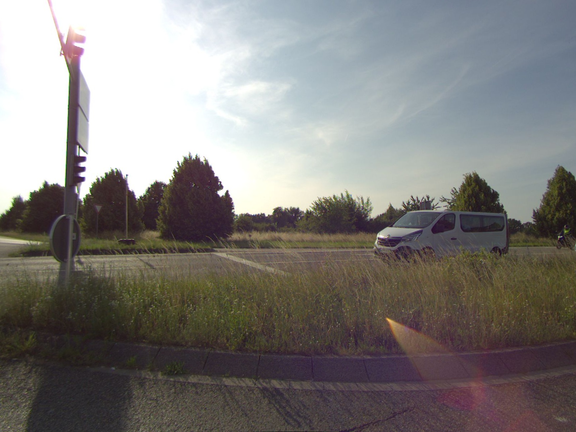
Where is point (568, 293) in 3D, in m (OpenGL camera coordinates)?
(4.51, -1.20, -5.61)

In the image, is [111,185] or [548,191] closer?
[111,185]

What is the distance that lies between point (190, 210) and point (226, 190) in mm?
5148

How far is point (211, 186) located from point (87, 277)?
27.6 m

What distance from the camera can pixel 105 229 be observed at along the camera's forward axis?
39.3 meters

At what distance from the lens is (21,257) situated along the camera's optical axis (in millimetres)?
11165

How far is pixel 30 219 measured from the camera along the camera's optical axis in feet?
156

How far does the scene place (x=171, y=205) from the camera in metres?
30.8

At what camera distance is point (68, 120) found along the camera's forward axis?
13.6 m

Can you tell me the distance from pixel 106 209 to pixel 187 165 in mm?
13835

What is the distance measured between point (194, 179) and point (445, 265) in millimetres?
26487

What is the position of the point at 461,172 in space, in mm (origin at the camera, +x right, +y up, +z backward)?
(20436, 4904, -41447)

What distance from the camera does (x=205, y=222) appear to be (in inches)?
1236

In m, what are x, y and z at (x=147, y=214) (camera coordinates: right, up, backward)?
(-21.15, 0.15, -53.72)

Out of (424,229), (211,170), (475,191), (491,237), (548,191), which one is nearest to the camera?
(424,229)

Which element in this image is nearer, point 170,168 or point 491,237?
point 491,237

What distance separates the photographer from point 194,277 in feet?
18.3

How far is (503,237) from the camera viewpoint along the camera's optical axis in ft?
43.3

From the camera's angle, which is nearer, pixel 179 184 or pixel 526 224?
pixel 179 184

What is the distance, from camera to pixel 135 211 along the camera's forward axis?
42.7 meters

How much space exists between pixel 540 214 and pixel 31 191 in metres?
68.7

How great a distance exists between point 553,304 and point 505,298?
0.87 metres

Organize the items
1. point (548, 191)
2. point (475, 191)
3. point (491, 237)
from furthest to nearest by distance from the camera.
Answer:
point (548, 191)
point (475, 191)
point (491, 237)
